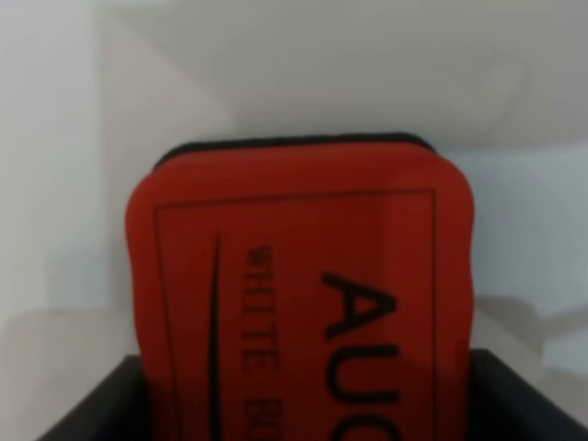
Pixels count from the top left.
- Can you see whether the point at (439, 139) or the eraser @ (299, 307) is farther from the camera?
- The point at (439, 139)
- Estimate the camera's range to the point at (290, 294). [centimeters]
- Approx. 9.3 centimeters
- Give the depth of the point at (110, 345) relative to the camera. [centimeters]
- Approx. 13.4 centimeters
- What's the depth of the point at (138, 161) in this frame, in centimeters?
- Approx. 12.3 centimeters
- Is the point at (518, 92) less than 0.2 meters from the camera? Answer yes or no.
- Yes
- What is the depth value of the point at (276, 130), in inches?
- Approx. 4.8 inches
